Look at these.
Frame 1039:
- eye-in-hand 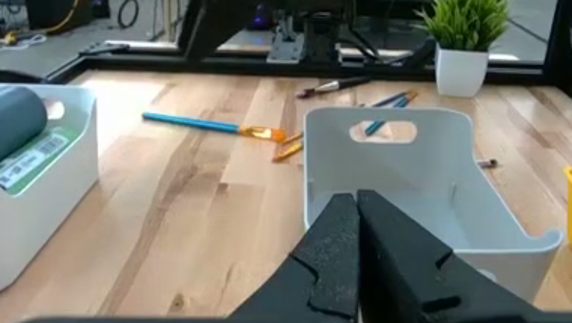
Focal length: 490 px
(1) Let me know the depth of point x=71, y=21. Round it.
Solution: approx. 137 in
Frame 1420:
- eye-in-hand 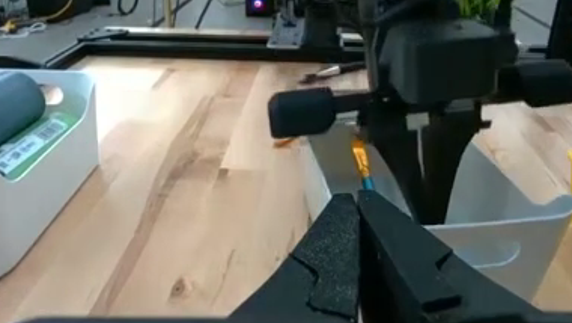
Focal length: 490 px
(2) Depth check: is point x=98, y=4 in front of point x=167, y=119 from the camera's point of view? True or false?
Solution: false
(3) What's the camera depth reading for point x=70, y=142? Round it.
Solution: approx. 16 in
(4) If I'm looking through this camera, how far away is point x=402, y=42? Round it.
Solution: approx. 9 in
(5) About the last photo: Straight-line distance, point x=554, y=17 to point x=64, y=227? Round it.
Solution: approx. 27 in
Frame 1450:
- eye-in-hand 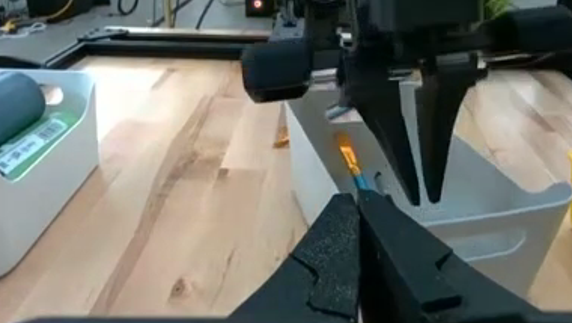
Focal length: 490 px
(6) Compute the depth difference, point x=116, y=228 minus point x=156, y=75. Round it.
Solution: approx. -11 in
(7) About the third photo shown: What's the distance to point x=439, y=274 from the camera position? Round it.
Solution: approx. 3 in
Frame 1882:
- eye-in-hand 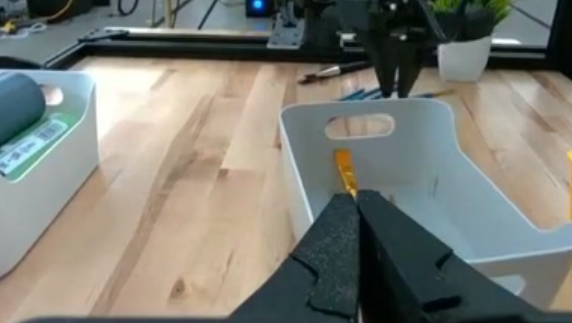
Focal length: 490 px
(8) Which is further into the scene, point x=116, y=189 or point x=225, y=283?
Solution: point x=116, y=189
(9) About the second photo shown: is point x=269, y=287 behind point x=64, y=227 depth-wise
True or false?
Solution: false
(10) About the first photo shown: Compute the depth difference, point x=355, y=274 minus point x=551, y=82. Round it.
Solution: approx. -25 in
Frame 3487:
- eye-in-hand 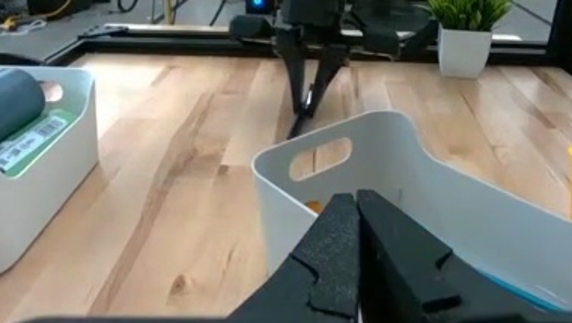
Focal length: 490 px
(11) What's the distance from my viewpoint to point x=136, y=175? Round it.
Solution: approx. 17 in
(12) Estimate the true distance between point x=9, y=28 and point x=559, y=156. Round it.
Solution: approx. 140 in
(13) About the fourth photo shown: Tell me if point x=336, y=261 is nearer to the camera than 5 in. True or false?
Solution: true
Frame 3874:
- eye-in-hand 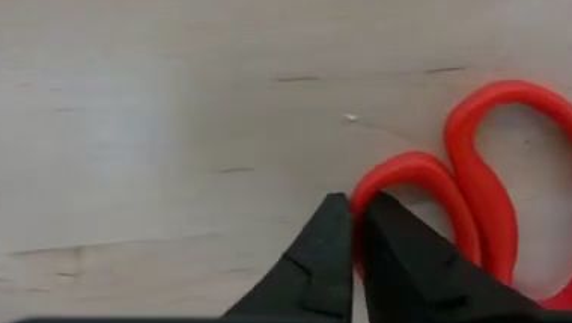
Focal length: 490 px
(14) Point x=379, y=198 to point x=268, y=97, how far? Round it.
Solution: approx. 1 in
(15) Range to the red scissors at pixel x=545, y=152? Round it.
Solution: approx. 3 in
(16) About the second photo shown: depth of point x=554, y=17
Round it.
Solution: approx. 27 in
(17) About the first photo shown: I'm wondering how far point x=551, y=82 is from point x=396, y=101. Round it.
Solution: approx. 10 in
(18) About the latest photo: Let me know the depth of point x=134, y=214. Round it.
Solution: approx. 4 in
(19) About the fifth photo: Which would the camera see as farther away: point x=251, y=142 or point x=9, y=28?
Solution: point x=9, y=28
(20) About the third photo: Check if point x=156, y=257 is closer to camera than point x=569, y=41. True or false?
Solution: false
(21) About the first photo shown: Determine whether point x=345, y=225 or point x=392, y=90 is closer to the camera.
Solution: point x=345, y=225
